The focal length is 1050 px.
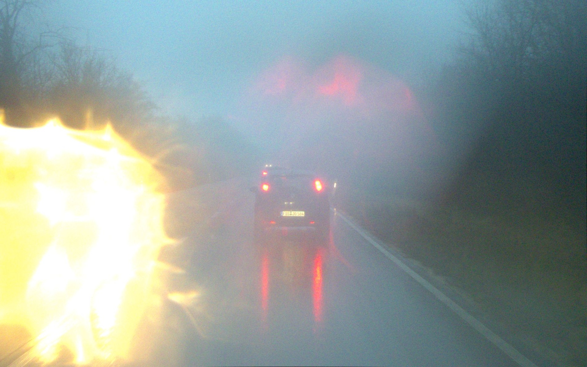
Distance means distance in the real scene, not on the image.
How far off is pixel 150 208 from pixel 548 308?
1320 cm

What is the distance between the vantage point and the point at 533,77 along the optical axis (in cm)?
3140

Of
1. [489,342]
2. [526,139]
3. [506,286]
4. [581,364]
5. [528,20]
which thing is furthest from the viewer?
[528,20]

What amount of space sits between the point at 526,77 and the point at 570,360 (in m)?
24.1

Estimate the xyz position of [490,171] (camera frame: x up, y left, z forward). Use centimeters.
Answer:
(26, -654, 3446)

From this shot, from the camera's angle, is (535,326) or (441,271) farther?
(441,271)

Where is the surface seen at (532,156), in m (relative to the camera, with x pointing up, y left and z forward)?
(0.60, -6.33, 27.55)

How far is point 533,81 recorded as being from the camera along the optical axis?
3127cm

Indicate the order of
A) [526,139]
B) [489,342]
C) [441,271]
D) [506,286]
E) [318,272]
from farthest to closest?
[526,139] > [318,272] > [441,271] > [506,286] > [489,342]

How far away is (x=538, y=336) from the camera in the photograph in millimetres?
9580

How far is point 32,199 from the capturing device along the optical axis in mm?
37816

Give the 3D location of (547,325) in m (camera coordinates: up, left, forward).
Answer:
(-1.37, -2.43, 9.95)

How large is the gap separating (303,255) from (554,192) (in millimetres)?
8549

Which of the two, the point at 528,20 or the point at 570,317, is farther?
the point at 528,20

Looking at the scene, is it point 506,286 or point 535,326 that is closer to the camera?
point 535,326

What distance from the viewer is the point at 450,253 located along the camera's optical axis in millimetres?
18515

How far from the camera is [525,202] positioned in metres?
30.2

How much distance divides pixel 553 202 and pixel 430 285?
13988mm

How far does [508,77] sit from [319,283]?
12037mm

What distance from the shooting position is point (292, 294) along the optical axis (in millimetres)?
21956

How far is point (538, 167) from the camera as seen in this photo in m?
27.2

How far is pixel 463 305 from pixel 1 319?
16.0 feet

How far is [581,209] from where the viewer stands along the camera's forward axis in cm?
2491
